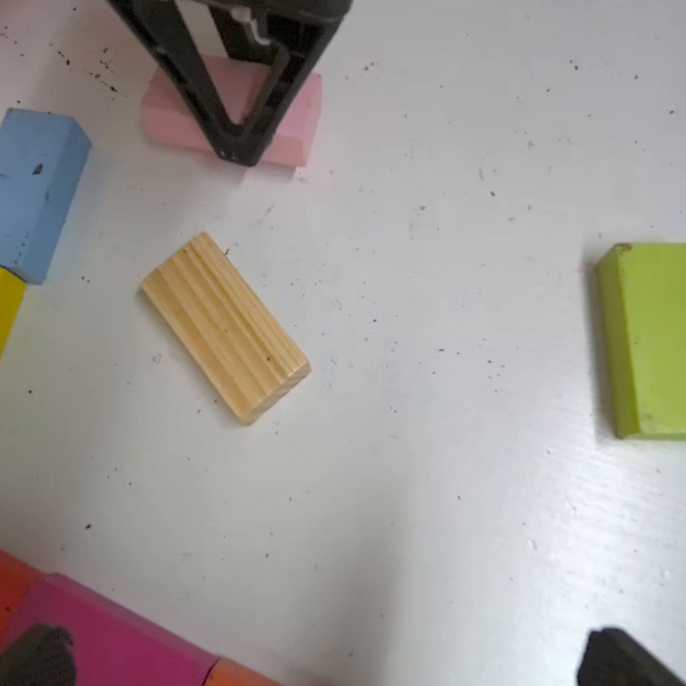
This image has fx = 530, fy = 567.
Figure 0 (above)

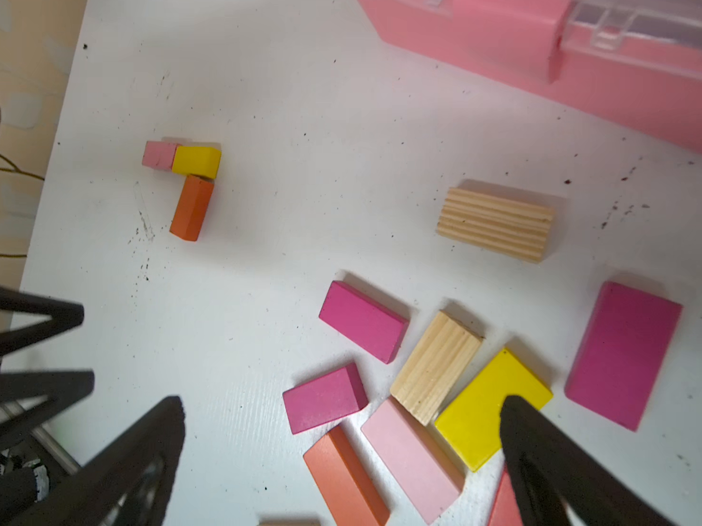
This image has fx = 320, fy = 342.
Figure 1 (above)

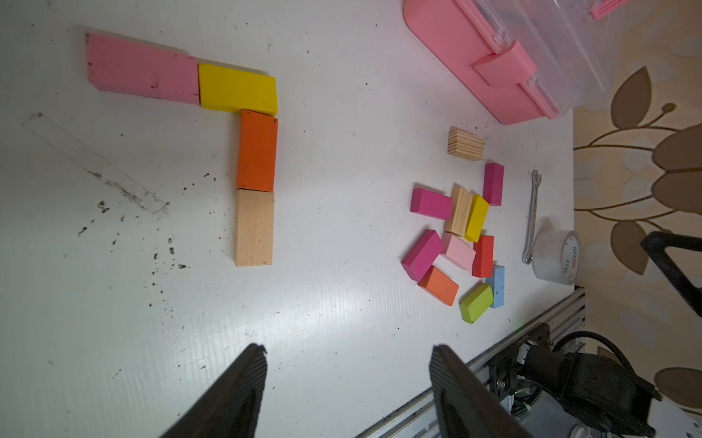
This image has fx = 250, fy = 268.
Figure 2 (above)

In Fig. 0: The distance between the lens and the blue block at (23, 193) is 7.6 inches.
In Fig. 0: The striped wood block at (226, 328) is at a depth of 6.9 inches.
